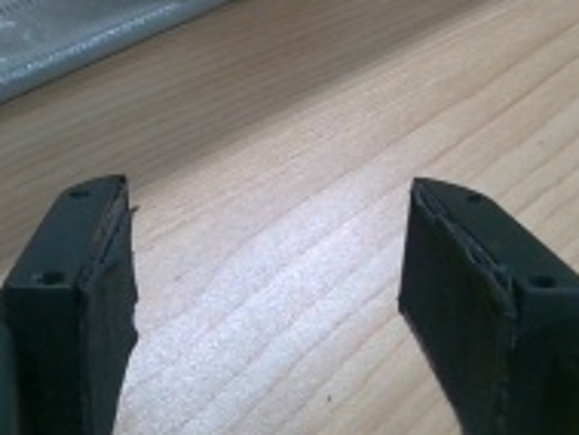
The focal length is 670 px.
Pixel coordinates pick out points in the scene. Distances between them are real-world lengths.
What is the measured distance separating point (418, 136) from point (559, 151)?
4.5cm

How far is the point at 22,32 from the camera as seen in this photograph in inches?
7.15

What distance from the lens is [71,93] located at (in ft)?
0.587

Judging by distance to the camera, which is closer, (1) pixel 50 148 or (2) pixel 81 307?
(2) pixel 81 307

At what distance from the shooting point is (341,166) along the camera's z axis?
0.186m

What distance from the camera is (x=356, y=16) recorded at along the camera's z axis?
0.222 m

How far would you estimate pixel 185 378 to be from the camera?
0.143m

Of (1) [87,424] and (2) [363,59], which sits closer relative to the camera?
(1) [87,424]

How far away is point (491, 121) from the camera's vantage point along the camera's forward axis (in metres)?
0.209

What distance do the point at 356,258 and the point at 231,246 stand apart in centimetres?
3.2

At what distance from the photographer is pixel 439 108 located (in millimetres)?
207

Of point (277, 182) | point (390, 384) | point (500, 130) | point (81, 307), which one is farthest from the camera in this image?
point (500, 130)

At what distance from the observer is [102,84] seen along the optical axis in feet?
0.599

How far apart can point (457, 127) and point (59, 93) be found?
0.379ft

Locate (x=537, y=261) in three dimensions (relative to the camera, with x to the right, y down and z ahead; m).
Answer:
(0.030, 0.006, 0.085)

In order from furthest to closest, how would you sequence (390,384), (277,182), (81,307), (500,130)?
(500,130), (277,182), (390,384), (81,307)

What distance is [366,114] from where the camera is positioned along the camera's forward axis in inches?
7.82

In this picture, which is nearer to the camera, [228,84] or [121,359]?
[121,359]

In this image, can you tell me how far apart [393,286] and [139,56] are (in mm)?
97

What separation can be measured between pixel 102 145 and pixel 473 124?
0.110 meters

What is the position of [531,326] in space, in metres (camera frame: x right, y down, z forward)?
(0.028, 0.013, 0.079)

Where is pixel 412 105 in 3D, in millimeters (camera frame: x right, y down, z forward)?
(36, -33, 205)

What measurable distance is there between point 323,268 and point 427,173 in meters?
0.046
